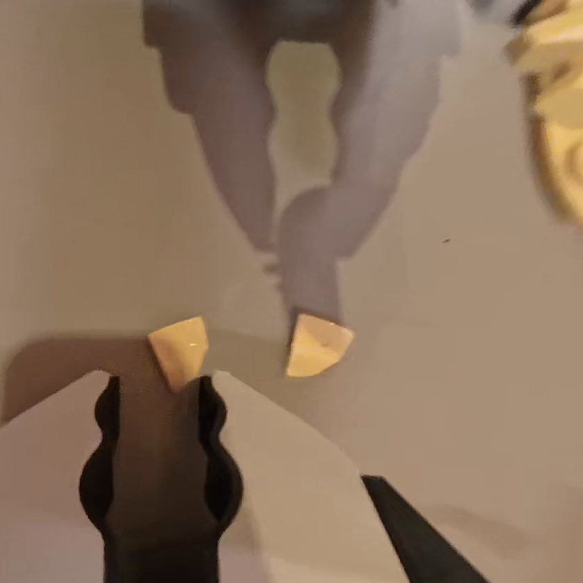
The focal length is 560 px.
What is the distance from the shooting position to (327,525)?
83 millimetres

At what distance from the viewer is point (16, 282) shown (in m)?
0.142

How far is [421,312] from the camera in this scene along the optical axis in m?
0.172

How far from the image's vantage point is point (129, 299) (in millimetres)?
149

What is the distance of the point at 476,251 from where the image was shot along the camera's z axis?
0.185 meters

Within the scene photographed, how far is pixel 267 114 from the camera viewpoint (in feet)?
0.601

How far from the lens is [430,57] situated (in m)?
0.207

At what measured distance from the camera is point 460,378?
0.168 meters

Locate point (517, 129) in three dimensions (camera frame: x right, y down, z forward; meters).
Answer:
(0.062, -0.044, 0.205)

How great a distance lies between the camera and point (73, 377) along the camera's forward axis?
0.448ft
